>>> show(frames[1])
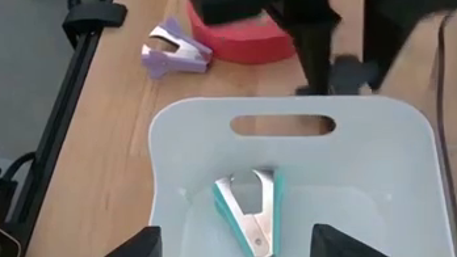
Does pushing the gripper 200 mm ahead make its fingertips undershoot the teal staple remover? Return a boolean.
false
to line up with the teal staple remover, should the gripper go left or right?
right
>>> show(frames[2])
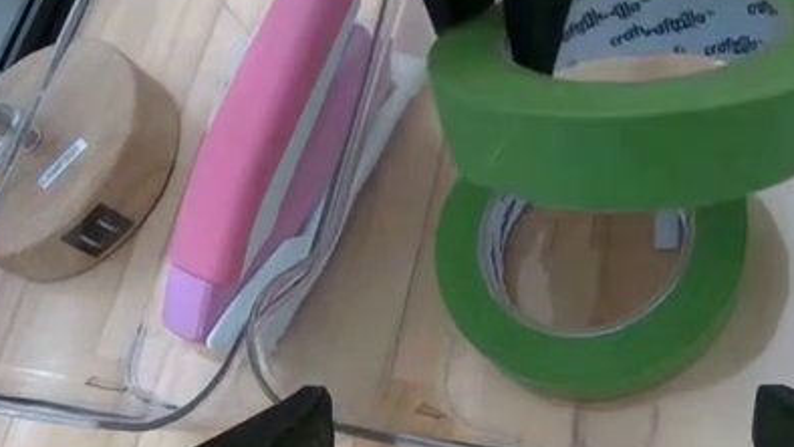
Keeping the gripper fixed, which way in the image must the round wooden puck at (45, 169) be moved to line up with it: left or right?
right
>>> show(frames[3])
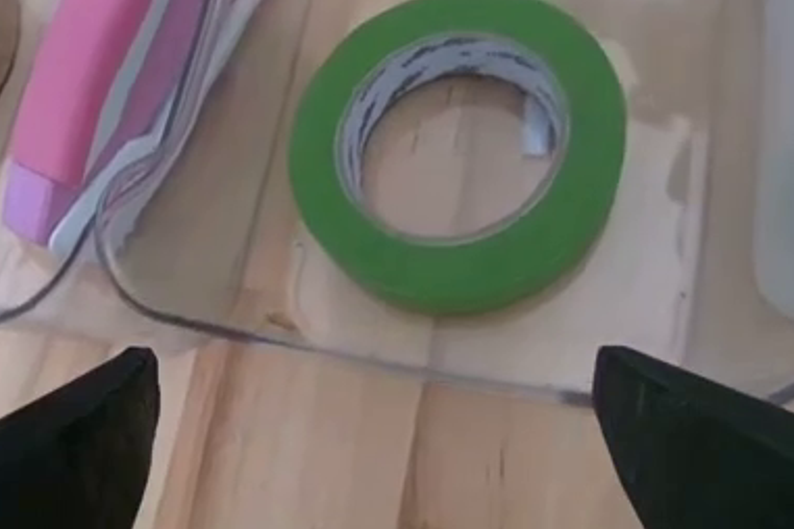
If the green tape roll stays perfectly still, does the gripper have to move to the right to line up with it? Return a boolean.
true
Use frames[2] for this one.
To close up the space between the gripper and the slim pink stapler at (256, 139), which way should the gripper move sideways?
left
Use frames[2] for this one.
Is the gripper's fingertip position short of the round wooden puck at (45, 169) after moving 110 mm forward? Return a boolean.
true
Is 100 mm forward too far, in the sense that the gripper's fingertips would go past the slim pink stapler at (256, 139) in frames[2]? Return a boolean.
false
